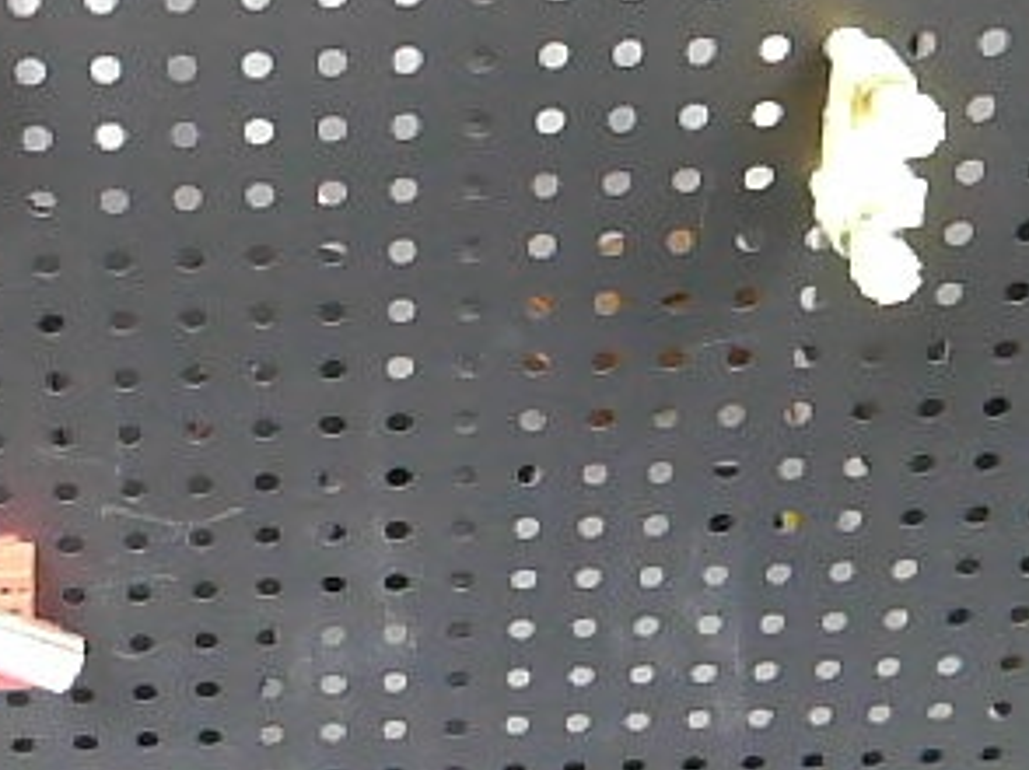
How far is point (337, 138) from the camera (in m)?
0.372
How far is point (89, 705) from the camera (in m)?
0.439
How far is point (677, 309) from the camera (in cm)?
39.5
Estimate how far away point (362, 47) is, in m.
0.363
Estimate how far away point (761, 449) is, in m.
0.413
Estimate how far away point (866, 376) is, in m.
0.408
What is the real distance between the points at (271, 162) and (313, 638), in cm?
13.3
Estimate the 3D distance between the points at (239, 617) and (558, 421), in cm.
9.5
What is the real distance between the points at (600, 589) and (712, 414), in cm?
5.7
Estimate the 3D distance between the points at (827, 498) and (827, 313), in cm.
5.3
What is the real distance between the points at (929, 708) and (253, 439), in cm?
19.7
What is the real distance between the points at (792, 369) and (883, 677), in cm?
10.2
